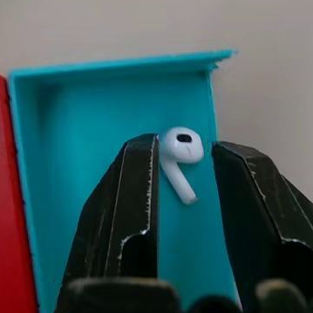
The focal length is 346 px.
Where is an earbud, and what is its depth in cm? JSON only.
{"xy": [179, 147], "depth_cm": 14.8}
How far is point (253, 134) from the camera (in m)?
0.162
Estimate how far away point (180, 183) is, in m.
0.151
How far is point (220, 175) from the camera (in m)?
0.092
